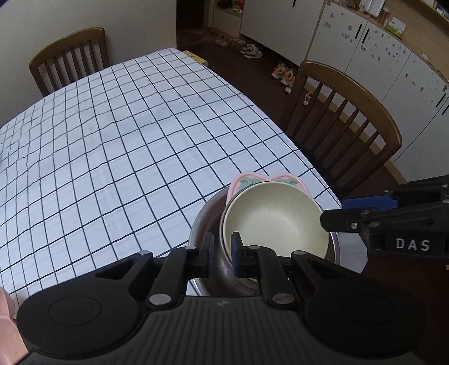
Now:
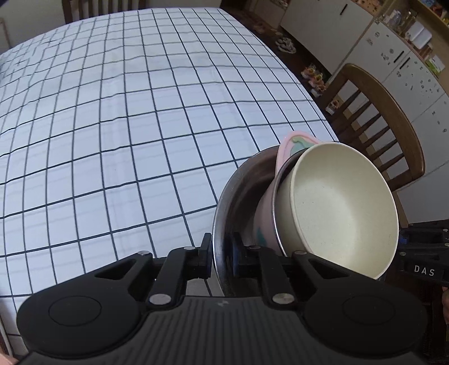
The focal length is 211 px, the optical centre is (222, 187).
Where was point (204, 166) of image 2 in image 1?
[180, 208]
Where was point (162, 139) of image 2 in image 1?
[144, 195]
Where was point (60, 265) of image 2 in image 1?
hidden
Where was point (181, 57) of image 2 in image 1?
[145, 115]
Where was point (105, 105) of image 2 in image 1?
[95, 176]
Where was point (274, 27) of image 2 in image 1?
[235, 37]
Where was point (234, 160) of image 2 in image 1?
[202, 197]
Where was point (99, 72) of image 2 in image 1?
[82, 145]
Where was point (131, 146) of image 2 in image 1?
[123, 206]
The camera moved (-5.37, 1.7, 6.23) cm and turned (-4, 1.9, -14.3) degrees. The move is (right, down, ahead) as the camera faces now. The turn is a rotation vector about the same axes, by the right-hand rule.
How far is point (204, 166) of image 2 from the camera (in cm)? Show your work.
Same point in image 1: (180, 208)
Lens distortion: small
Without the rotation = (180, 208) rotated by (4, -1.9, 14.3) degrees = (171, 182)
Shift in x = 171 - 204 = -33 px
Pixels from centre = 171 - 222 = -51 px
Depth = (focal length * move right - pixels from centre * move ahead) / shift = (211 * (-5.37) - (-51) * 6.23) / (-33) = (-1133.07 - (-317.73)) / (-33) = -815.34 / (-33) = 24.7 cm
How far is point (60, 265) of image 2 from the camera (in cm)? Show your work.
Same point in image 1: hidden, so can't triangulate
Estimated depth ~ 15.3 cm
